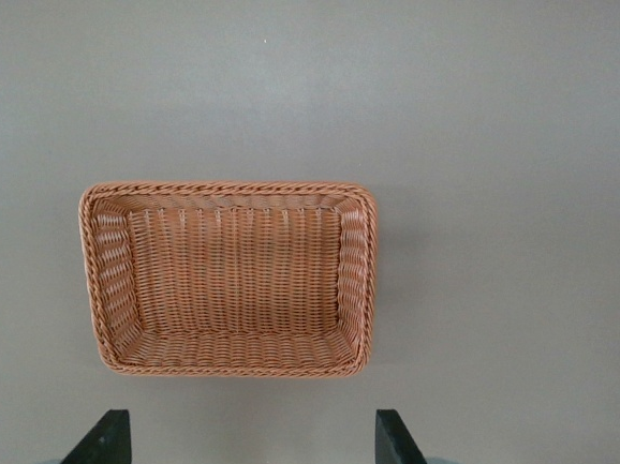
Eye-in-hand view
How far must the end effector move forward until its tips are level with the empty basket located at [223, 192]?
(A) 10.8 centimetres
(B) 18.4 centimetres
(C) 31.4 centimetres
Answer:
C
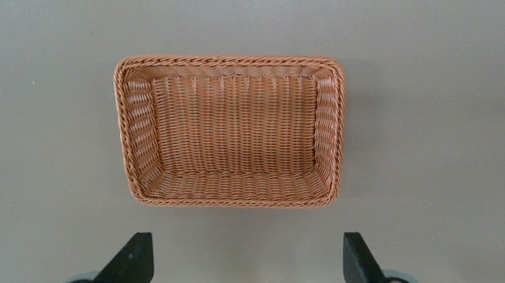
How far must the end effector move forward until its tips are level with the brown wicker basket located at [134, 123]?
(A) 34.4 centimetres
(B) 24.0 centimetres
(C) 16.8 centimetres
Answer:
A
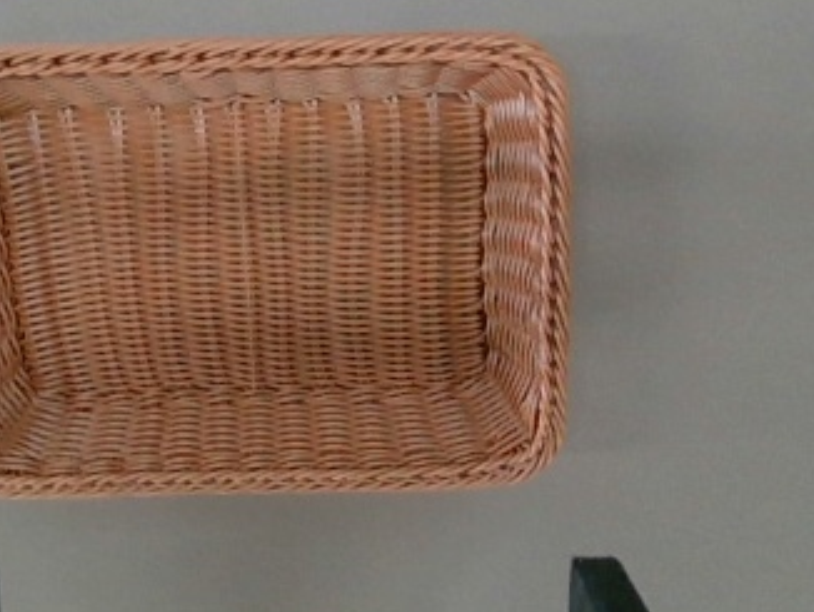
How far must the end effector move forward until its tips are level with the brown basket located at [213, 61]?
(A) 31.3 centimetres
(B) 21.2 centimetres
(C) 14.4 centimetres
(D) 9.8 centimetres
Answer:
A
